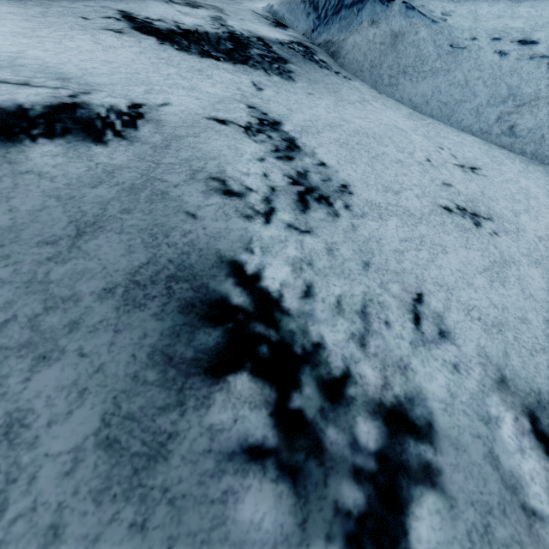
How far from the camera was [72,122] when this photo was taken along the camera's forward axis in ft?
2.97

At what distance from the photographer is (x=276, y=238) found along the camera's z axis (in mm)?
810

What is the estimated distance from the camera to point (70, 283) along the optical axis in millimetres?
601

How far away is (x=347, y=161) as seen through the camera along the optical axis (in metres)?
1.33

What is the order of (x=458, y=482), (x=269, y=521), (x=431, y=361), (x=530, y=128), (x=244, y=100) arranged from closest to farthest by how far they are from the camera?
(x=269, y=521), (x=458, y=482), (x=431, y=361), (x=244, y=100), (x=530, y=128)

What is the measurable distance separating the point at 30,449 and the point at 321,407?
1.64ft

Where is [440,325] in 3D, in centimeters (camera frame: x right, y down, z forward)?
(47, 14, 78)

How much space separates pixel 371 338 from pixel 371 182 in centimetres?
83

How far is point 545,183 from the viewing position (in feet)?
6.51

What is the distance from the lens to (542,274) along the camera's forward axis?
1134 millimetres

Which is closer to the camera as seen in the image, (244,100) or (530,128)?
(244,100)

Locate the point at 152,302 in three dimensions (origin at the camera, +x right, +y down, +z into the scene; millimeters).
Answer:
(-275, 63, 617)

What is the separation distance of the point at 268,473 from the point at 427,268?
31.1 inches

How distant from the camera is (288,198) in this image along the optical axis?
96cm

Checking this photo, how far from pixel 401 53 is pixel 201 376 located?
3.62 meters

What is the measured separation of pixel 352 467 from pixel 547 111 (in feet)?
11.0

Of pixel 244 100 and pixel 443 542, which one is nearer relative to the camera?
pixel 443 542

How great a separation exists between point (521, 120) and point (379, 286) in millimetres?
2764

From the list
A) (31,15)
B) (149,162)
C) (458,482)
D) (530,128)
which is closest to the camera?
(458,482)

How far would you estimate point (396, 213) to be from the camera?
3.67ft

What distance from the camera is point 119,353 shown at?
1.79 feet

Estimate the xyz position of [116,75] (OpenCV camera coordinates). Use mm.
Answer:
(-705, -888, 1223)

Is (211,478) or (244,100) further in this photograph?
(244,100)
